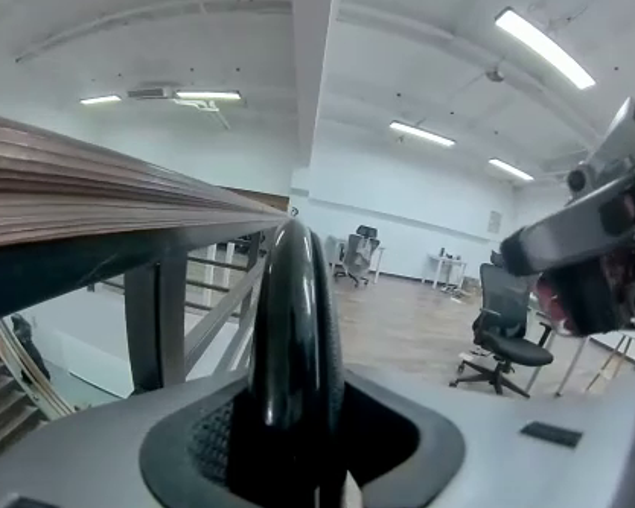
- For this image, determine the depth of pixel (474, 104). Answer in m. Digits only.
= 3.12
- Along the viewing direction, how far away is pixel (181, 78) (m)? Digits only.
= 3.23
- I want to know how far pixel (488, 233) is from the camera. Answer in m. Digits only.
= 5.48
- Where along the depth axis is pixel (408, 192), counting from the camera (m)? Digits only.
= 5.20
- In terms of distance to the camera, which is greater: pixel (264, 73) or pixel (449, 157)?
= pixel (449, 157)
